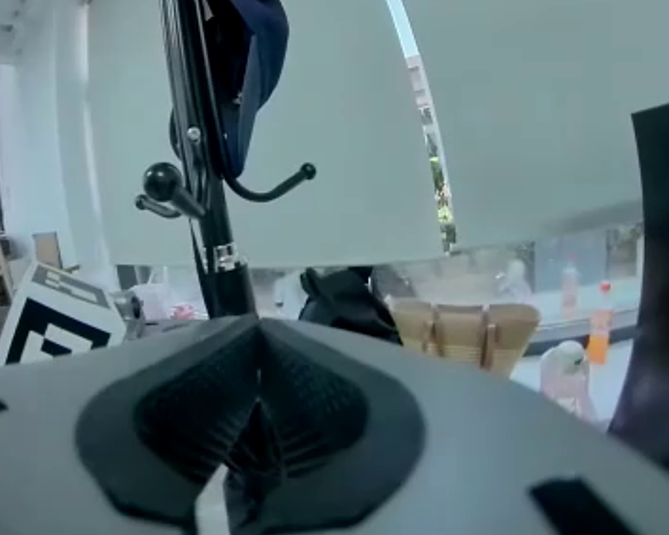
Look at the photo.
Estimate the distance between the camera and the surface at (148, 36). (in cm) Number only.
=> 83.6
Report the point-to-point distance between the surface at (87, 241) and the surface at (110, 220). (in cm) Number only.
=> 19.2
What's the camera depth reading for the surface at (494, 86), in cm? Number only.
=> 60.4
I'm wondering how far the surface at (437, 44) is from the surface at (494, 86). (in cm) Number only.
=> 18.2
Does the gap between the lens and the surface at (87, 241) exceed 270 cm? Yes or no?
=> No.
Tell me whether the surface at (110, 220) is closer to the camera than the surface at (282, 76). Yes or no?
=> No.
